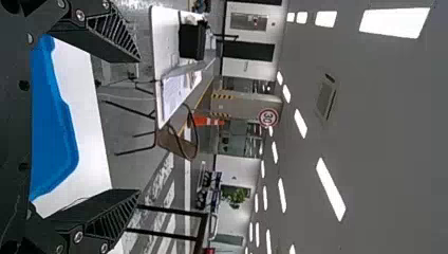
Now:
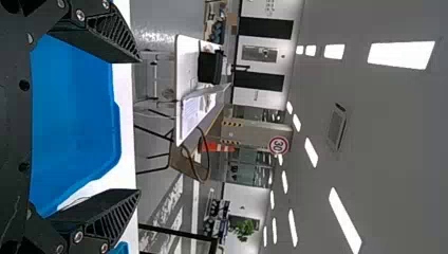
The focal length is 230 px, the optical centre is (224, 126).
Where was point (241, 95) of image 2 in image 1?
[230, 66]
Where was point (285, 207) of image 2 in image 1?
[275, 177]
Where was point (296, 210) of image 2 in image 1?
[285, 179]
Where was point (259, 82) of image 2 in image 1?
[249, 51]
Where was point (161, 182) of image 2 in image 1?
[149, 160]
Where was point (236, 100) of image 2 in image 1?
[225, 71]
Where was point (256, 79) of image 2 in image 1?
[245, 49]
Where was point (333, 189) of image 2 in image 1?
[321, 160]
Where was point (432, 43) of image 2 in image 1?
[427, 10]
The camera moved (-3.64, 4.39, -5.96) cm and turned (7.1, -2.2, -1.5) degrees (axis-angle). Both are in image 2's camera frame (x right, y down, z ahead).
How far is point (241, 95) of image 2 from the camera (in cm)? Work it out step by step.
Same point in image 1: (230, 66)
Lens distortion: small
Corrected for the turn = (230, 66) rotated by (-7.1, 2.2, 1.5) degrees = (240, 96)
Parallax in x = 240 - 241 = -1 px, too small to triangulate
Estimated depth ≈ 1000.5 cm
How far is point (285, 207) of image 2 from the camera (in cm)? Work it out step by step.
Same point in image 1: (275, 177)
Lens distortion: small
Corrected for the turn = (275, 177) rotated by (-7.1, 2.2, 1.5) degrees = (285, 210)
Parallax in y = 210 - 207 = 3 px, too small to triangulate
Estimated depth ≈ 755.0 cm
